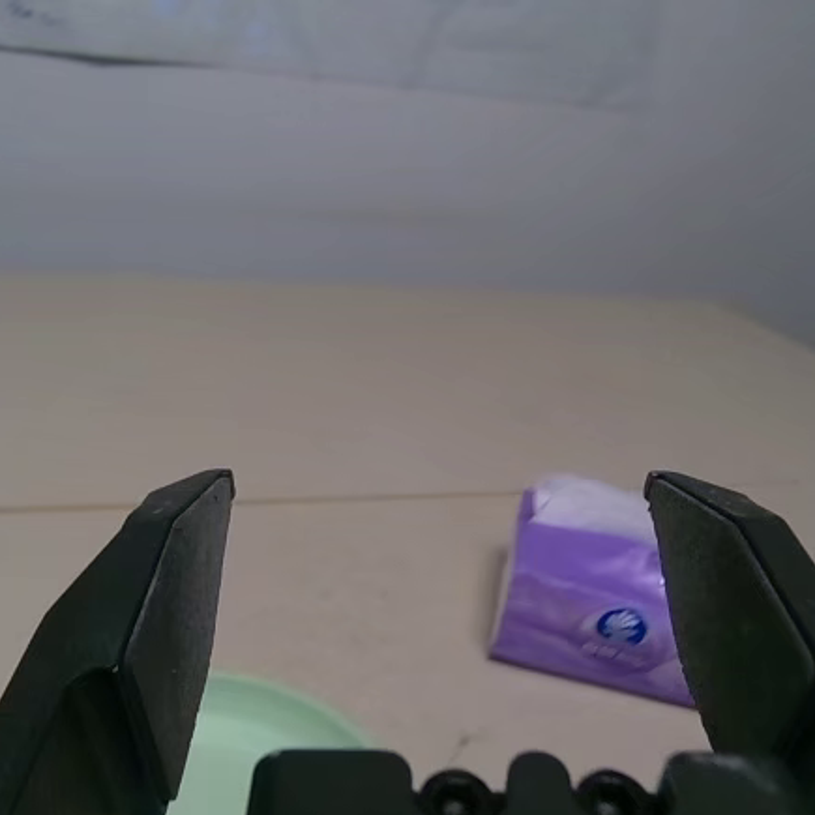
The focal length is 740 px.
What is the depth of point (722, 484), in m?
0.61
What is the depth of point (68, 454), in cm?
55.3
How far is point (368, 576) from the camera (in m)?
0.46
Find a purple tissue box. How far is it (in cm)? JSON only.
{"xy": [596, 609], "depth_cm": 37.0}
